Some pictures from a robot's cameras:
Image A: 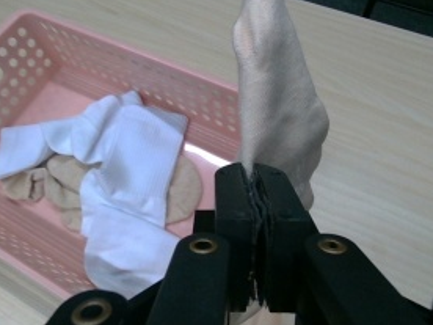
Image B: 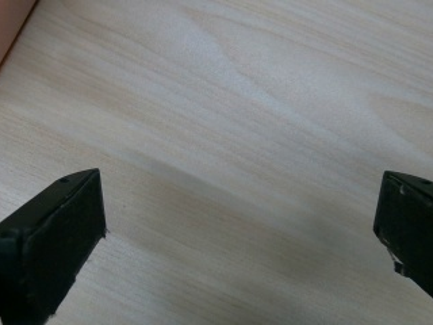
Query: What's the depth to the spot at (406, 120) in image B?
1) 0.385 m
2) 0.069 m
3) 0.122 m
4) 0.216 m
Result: 3) 0.122 m
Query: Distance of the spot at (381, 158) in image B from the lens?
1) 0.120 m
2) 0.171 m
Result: 1) 0.120 m
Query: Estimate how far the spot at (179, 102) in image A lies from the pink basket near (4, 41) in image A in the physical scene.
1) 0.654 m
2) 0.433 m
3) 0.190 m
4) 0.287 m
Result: 3) 0.190 m
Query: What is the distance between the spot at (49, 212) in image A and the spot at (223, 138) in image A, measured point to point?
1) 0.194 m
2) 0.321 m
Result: 1) 0.194 m
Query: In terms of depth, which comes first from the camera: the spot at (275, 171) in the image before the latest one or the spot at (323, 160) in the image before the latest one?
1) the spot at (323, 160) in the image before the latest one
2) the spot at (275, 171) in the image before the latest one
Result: 2) the spot at (275, 171) in the image before the latest one
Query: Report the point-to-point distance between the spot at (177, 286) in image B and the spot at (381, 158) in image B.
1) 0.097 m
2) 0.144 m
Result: 1) 0.097 m
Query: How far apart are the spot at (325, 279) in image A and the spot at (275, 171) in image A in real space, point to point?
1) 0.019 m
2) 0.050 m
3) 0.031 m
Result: 2) 0.050 m
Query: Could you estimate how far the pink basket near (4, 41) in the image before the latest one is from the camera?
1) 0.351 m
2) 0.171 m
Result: 1) 0.351 m
